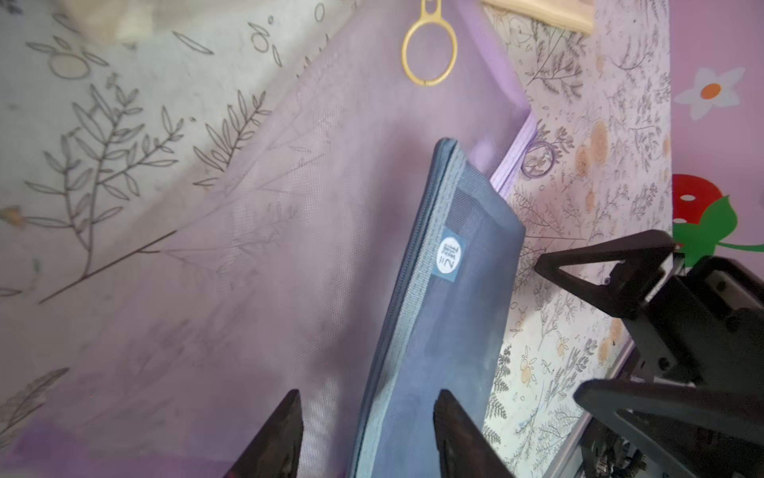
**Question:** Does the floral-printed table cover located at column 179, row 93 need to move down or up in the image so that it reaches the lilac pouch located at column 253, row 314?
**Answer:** down

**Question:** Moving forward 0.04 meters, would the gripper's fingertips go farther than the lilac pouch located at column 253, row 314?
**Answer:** yes

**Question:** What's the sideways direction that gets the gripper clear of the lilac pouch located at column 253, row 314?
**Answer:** right

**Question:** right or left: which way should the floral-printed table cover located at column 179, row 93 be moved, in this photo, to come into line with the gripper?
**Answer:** right

